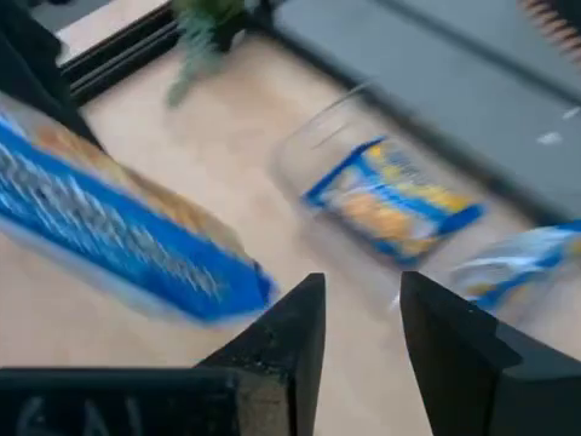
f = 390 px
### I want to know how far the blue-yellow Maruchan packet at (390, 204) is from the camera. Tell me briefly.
Looks like 15.4 inches.

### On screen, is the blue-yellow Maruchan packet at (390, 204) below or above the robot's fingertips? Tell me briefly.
The blue-yellow Maruchan packet at (390, 204) appears above the robot's fingertips in the 2D image.

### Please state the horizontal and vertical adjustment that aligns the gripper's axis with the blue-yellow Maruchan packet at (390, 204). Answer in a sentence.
Move the gripper 2.2 inches right and 2.6 inches down.

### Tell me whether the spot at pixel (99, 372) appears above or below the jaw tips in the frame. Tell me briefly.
In the frame, the spot at pixel (99, 372) is below the jaw tips.

